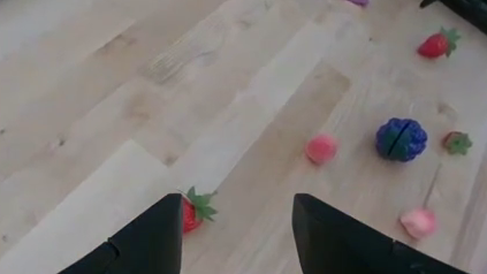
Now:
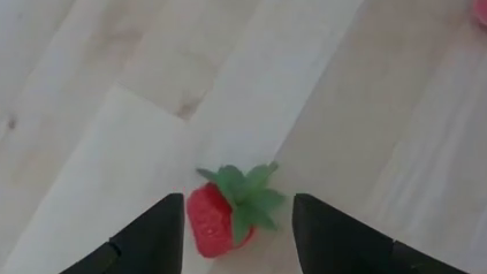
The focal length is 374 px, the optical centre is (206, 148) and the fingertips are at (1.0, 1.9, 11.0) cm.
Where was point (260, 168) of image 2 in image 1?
[206, 195]
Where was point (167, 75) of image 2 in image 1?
[161, 141]
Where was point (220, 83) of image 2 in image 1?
[189, 152]
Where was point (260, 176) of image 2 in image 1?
[207, 198]
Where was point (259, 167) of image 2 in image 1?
[206, 194]
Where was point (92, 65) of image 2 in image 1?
[118, 125]
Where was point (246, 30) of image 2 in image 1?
[207, 129]
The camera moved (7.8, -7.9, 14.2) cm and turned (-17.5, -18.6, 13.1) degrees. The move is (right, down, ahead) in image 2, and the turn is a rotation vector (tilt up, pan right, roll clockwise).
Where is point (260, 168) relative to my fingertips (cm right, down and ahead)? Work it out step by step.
In image 1: (206, 195)
Lens distortion: small
With the camera's turn undone = (206, 195) rotated by (17.5, 18.6, -13.1) degrees = (330, 63)
Disparity in y = 63 - 168 = -105 px
Pixels from centre = 63 - 148 = -85 px
Depth = (focal length * move down - pixels from centre * move ahead) / disparity = (374 * (-7.9) - (-85) * 14.2) / (-105) = (-2954.6 - (-1207)) / (-105) = -1747.6 / (-105) = 16.6 cm
Right of the camera = (x - centre x) * depth / focal length = (260 - 206) * 16.6 / 374 = 2.4 cm
Down from the camera = (y - centre y) * depth / focal length = (168 - 148) * 16.6 / 374 = 0.9 cm
From the fingertips = (right, down, depth) - fingertips = (2.4, 0.9, 16.6) - (1.0, 1.9, 11.0) = (1.4, -1.0, 5.6) cm
Between the fingers? no
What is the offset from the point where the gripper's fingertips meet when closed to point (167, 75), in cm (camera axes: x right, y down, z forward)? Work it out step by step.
In image 1: (161, 141)
Lens distortion: small
With the camera's turn undone = (161, 141) rotated by (17.5, 18.6, -13.1) degrees = (270, 18)
Disparity in x = 270 - 167 = 103 px
Pixels from centre = 270 - 206 = 64 px
Depth = (focal length * move right - pixels from centre * move ahead) / disparity = (374 * 7.8 - 64 * 14.2) / 103 = (2917.2 - 908.8) / 103 = 2008.4 / 103 = 19.5 cm
Right of the camera = (x - centre x) * depth / focal length = (167 - 206) * 19.5 / 374 = -2.0 cm
Down from the camera = (y - centre y) * depth / focal length = (75 - 148) * 19.5 / 374 = -3.8 cm
From the fingertips = (right, down, depth) - fingertips = (-2.0, -3.8, 19.5) - (1.0, 1.9, 11.0) = (-3.0, -5.7, 8.5) cm
Between the fingers? no
